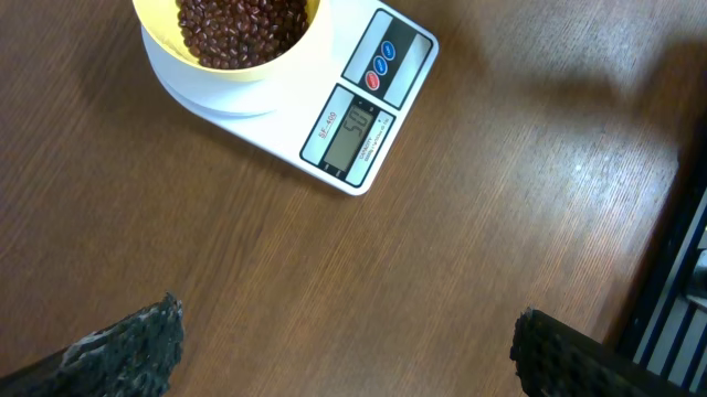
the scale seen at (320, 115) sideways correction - 2.6 cm left
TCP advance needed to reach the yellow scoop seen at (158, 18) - 19.2 cm
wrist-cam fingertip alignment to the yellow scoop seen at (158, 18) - 12.9 cm left; 7.7 cm up
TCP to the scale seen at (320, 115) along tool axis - 21.5 cm
